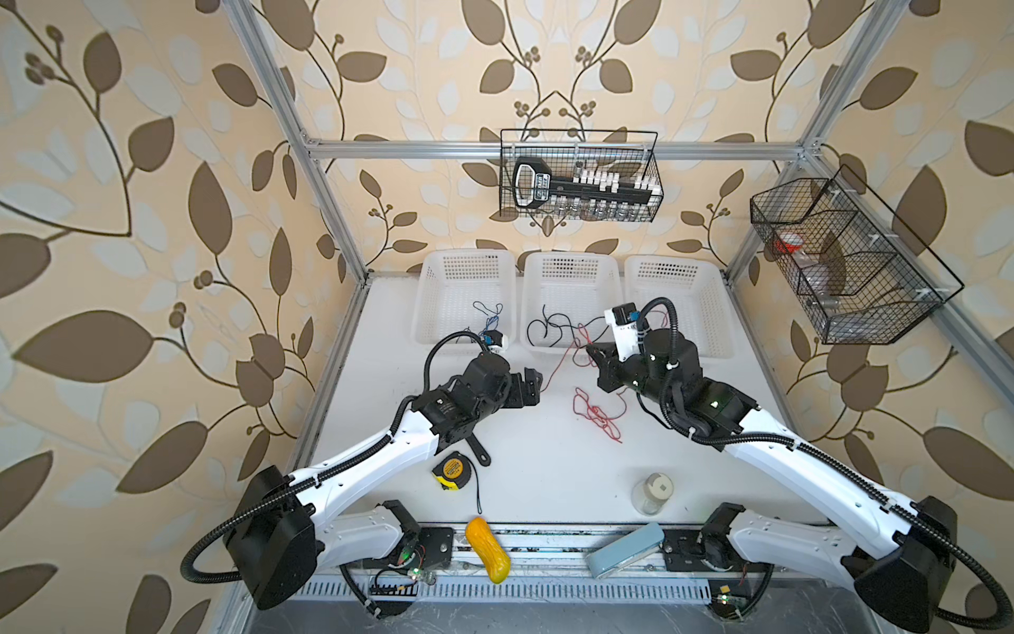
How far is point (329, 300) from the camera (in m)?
1.075
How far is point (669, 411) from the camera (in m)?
0.577
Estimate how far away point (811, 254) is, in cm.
84.2
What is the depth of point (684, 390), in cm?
53.8
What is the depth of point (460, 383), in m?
0.612
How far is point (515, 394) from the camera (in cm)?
70.8
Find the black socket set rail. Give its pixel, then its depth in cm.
(534, 182), 84.8 cm
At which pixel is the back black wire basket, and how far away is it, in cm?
(546, 174), 83.3 cm
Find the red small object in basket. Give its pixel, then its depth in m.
(790, 248), 0.822 m
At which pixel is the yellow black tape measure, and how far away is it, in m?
(452, 473), 0.818 m
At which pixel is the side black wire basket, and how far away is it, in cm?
(864, 277), 73.3 cm
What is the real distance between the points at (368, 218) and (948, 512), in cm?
122.9
